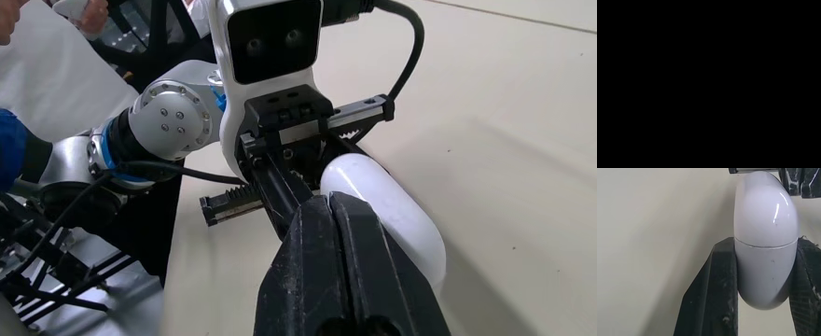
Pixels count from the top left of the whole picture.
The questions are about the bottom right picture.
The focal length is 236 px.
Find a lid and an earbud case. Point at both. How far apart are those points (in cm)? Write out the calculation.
Lid: pixel (766, 207), depth ≈ 7.0 cm
Earbud case: pixel (766, 260), depth ≈ 6.9 cm
Gap in the image plane ≈ 1.6 cm
Depth gap = 7.0 - 6.9 = 0.1 cm
Total distance = √(gap in the image plane² + depth gap²) = √(1.6² + 0.1²) = 1.6 cm
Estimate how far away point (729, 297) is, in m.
0.061
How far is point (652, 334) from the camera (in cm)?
13.6
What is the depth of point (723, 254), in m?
0.072
